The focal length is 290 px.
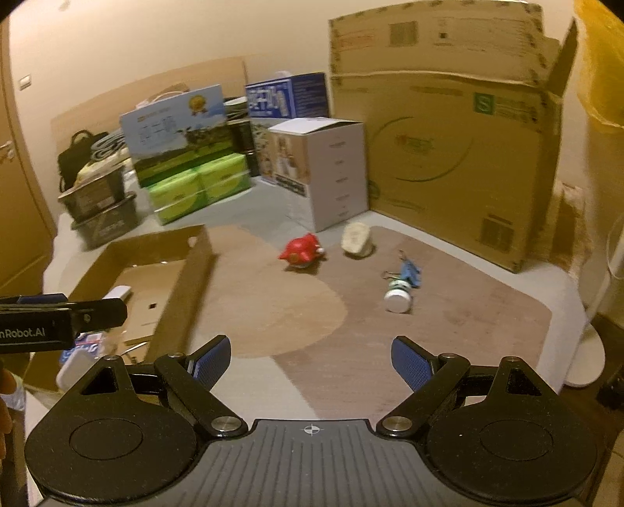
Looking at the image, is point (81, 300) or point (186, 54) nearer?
point (81, 300)

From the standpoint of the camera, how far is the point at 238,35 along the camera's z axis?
1466mm

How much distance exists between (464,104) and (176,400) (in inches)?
16.82

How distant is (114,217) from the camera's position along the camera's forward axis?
611mm

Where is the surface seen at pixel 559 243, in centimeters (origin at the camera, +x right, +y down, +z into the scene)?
(47.1, -5.1, 40.1)

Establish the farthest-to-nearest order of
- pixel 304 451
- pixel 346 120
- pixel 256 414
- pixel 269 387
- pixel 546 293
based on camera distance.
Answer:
pixel 346 120, pixel 546 293, pixel 269 387, pixel 256 414, pixel 304 451

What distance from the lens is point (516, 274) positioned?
365 mm

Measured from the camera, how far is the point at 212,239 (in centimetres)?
54.8

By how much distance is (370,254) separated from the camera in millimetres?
453

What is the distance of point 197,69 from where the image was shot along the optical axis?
142.0cm

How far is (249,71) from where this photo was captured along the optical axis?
1623 mm

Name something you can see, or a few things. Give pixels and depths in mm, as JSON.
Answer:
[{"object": "red toy", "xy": [300, 252], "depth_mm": 416}]

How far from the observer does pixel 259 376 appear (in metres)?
0.30

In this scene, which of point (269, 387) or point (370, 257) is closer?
point (269, 387)

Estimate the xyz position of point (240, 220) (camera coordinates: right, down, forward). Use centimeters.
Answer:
(-14.8, -10.6, 60.0)

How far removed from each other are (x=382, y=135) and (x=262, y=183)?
0.40m

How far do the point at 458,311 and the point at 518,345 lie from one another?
9.2 cm

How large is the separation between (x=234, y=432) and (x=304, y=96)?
599 millimetres
